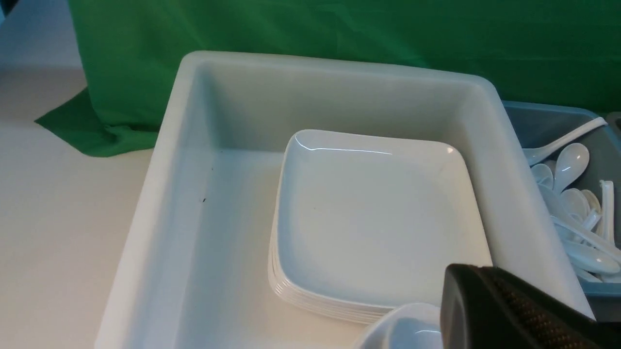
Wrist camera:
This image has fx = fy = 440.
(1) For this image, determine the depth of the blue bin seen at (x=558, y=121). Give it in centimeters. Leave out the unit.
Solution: 66.6
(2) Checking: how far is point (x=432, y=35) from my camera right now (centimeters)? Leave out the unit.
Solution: 56.3
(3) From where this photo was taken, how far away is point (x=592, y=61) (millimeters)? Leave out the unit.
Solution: 612
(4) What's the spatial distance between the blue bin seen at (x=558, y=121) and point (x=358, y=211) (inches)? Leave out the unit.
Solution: 14.7
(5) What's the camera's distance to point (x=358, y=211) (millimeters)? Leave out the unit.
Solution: 515
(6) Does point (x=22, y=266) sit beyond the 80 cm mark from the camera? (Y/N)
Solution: N
